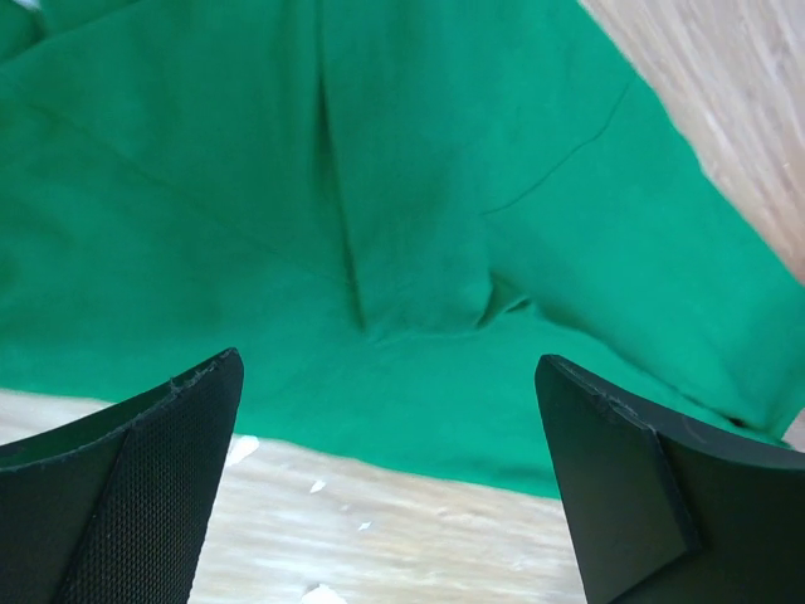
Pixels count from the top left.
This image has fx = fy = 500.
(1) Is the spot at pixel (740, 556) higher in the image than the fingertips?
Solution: No.
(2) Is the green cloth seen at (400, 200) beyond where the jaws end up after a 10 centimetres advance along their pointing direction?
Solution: No.
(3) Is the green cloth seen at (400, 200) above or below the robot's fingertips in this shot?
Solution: Above.
